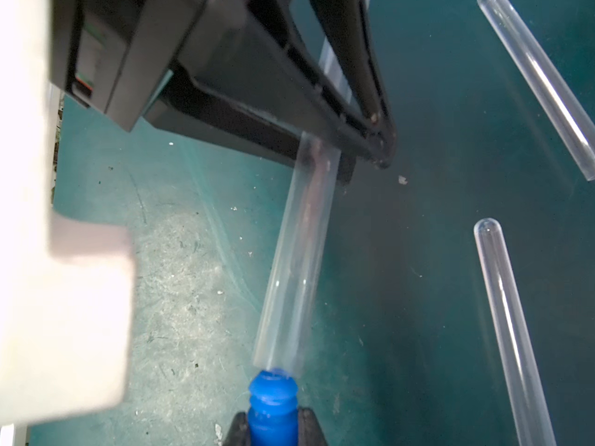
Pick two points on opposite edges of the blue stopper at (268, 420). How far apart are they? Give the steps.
True size ≈ 1.4 cm
Edges: (248, 420), (297, 420)
Size in pixels = 297 − 248 = 49 px
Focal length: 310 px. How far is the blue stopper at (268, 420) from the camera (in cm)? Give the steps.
Distance = focal length × true size ÷ size in pixels = 310 × 1.4 ÷ 49 = 8.9 cm
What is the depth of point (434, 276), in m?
0.19
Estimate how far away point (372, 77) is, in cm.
9.9
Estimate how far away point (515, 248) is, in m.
0.19
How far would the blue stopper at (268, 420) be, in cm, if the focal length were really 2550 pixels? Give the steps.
Distance = focal length × true size ÷ size in pixels = 2550 × 1.4 ÷ 49 = 72.9 cm
